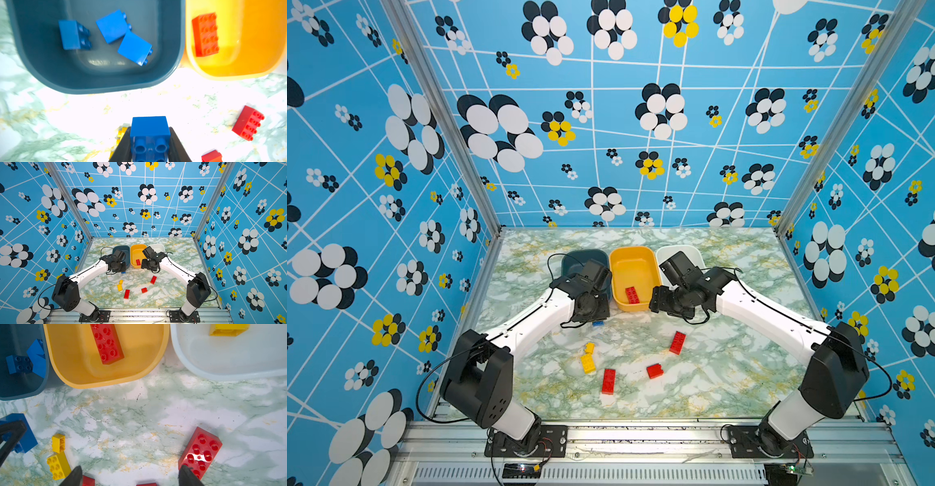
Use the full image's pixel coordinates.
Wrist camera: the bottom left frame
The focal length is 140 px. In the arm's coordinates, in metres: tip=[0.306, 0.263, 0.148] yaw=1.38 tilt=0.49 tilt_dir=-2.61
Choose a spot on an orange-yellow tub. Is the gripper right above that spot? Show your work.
Orange-yellow tub: pixel (103, 384)
Going straight down, the gripper lands at: (155, 420)
Error right in the picture ≈ -0.056 m
Error up in the picture ≈ 0.055 m
Picture right, in the arm's axes = (cos(yaw), sin(yaw)) = (cos(1.38), sin(1.38)) = (0.190, 0.982)
Picture up, in the arm's axes = (-sin(yaw), cos(yaw)) = (-0.982, 0.190)
Move = error right * picture right + error up * picture up = -0.056 * (0.190, 0.982) + 0.055 * (-0.982, 0.190) = (-0.065, -0.045) m
Goal = tip + move = (0.306, 0.263) + (-0.065, -0.045) = (0.241, 0.218) m
Length of the move = sqrt((-0.065)^2 + (-0.045)^2) = 0.079 m
Lined up (within 0.02 m)? 0.079 >= 0.02, so no
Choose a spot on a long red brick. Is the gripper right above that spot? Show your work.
Long red brick: pixel (199, 452)
Going straight down, the gripper lands at: (155, 420)
Error right in the picture ≈ 0.063 m
Error up in the picture ≈ -0.031 m
Picture right, in the arm's axes = (cos(yaw), sin(yaw)) = (cos(1.38), sin(1.38)) = (0.190, 0.982)
Picture up, in the arm's axes = (-sin(yaw), cos(yaw)) = (-0.982, 0.190)
Move = error right * picture right + error up * picture up = 0.063 * (0.190, 0.982) + (-0.031) * (-0.982, 0.190) = (0.042, 0.056) m
Goal = tip + move = (0.306, 0.263) + (0.042, 0.056) = (0.348, 0.319) m
Length of the move = sqrt(0.042^2 + 0.056^2) = 0.070 m
Lined up (within 0.02 m)? 0.070 >= 0.02, so no
